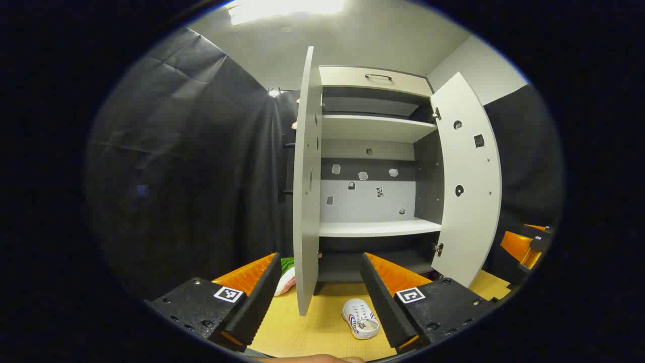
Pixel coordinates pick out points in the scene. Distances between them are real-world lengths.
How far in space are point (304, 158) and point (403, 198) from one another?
0.67 meters

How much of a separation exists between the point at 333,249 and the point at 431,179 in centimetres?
57.8

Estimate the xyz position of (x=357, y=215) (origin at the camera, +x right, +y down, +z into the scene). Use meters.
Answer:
(0.171, 0.173, 0.755)

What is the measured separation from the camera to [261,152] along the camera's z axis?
956 millimetres

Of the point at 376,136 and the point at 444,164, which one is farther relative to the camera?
the point at 376,136

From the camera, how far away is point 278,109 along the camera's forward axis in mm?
1044

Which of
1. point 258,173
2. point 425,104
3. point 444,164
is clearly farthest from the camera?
point 258,173

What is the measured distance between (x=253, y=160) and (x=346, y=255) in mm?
774

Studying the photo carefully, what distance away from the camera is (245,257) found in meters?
0.76

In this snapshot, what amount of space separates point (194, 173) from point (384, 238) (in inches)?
35.66

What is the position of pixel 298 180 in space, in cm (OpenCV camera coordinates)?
(-3.8, -0.6, 24.9)

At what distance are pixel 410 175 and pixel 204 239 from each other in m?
1.03

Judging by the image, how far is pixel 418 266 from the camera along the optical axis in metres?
0.47

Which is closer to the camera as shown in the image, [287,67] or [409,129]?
[409,129]

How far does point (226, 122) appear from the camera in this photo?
635mm

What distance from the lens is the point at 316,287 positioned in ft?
1.58

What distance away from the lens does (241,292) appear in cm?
6.3

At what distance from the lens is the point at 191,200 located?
46.7 centimetres

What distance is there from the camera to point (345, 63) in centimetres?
126.6

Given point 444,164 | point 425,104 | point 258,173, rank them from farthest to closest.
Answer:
point 258,173
point 425,104
point 444,164

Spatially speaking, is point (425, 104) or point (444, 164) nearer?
point (444, 164)

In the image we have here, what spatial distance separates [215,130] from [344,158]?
0.64m

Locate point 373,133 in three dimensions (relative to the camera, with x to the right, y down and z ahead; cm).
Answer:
(23.3, -26.2, 67.3)
